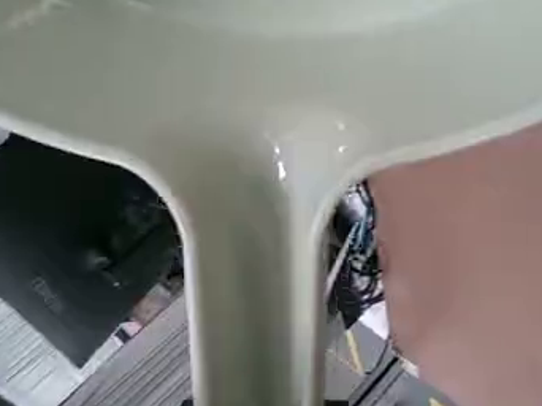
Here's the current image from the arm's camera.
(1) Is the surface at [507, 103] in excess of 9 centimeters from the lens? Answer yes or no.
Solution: Yes.
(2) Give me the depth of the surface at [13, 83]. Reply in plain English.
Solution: Along the camera's viewing axis, the surface at [13, 83] is 12.9 centimeters out.
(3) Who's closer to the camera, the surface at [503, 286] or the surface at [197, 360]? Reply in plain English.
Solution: Of the surface at [503, 286] and the surface at [197, 360], the one in front from the camera's view is the surface at [197, 360].
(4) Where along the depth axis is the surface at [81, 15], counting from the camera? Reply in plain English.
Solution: The depth at the surface at [81, 15] is 15.6 centimeters.
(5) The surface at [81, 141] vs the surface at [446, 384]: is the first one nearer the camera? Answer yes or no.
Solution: Yes.
